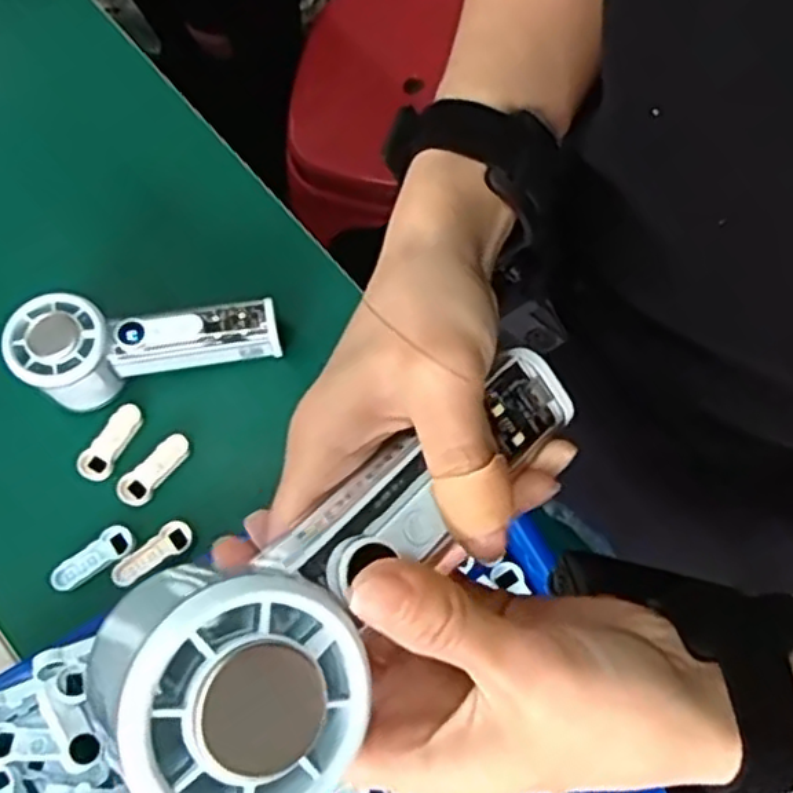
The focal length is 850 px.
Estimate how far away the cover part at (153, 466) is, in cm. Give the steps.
Opposite edges: (120, 500), (189, 441)
Physical size ≈ 5.5 cm
Size in pixels = √((189 − 120)² + (500 − 441)²) = 91 px
Distance from the camera = focal length × physical size ÷ size in pixels = 850 × 5.5 ÷ 91 = 51.4 cm
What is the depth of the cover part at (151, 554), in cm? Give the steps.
Opposite edges: (111, 580), (190, 527)
Physical size ≈ 5.6 cm
Size in pixels = √((190 − 111)² + (580 − 527)²) = 95 px
Distance from the camera = focal length × physical size ÷ size in pixels = 850 × 5.6 ÷ 95 = 50.1 cm
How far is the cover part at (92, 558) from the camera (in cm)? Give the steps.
Opposite edges: (53, 589), (130, 531)
Physical size ≈ 5.7 cm
Size in pixels = √((130 − 53)² + (589 − 531)²) = 96 px
Distance from the camera = focal length × physical size ÷ size in pixels = 850 × 5.7 ÷ 96 = 50.5 cm
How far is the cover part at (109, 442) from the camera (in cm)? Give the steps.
Opposite edges: (140, 409), (84, 478)
Physical size ≈ 5.5 cm
Size in pixels = √((140 − 84)² + (478 − 409)²) = 89 px
Distance from the camera = focal length × physical size ÷ size in pixels = 850 × 5.5 ÷ 89 = 52.5 cm
